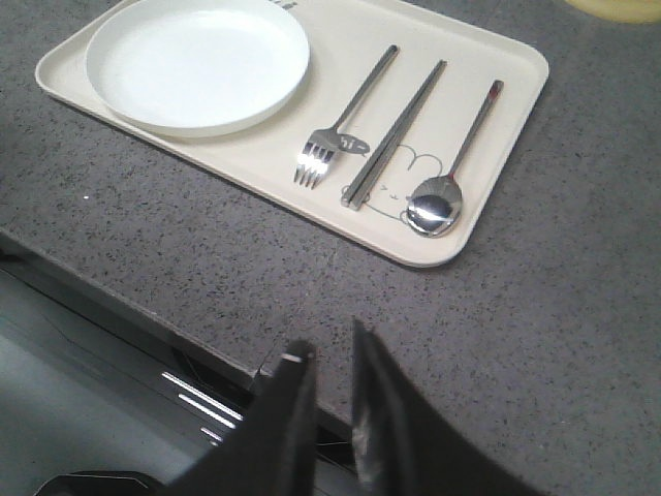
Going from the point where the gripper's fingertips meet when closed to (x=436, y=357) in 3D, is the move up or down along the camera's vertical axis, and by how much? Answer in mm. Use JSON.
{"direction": "down", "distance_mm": 41}

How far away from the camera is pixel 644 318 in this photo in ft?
1.074

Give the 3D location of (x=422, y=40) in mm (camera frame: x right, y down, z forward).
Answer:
(90, -184, 481)

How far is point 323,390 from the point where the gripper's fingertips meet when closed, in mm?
187

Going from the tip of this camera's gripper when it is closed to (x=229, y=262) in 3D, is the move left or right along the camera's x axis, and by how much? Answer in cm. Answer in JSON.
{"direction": "left", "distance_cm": 6.8}

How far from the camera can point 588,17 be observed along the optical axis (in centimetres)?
51.5

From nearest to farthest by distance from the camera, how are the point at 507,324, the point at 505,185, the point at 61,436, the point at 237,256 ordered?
the point at 507,324 < the point at 237,256 < the point at 505,185 < the point at 61,436

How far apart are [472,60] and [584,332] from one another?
0.873ft

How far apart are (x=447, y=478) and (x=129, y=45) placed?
1.573 feet

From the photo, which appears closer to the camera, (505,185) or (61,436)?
(505,185)

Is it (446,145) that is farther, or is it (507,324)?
(446,145)

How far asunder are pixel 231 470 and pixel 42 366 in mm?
1238

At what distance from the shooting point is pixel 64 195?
367mm

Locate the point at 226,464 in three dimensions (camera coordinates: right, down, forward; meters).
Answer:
(-0.013, 0.030, 0.068)

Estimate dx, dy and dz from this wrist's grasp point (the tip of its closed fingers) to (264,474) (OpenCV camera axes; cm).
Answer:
(-1.1, -0.1, -5.1)

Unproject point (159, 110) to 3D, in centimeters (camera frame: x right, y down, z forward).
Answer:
(-13.6, -10.2, 41.3)

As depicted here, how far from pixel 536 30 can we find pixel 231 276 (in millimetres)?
387

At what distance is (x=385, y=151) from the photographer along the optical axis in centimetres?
39.9

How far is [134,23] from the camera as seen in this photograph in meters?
0.466

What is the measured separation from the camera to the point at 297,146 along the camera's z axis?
0.400 meters

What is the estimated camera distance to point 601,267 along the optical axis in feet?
1.141

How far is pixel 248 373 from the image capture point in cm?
29.5

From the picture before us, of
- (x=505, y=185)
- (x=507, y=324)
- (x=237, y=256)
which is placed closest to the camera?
(x=507, y=324)

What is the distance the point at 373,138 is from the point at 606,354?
223 mm

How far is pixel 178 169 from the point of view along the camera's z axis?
0.384 meters

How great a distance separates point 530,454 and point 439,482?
0.253 meters
